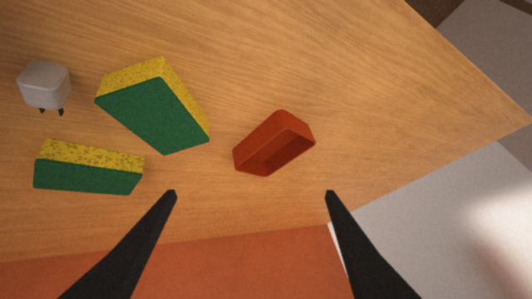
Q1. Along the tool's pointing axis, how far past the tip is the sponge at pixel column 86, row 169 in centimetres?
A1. 10.8 cm

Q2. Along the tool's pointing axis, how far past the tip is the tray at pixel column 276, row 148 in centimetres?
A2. 22.0 cm

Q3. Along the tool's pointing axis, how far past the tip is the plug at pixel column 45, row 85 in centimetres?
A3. 8.1 cm

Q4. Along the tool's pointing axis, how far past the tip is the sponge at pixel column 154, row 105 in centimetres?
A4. 9.9 cm

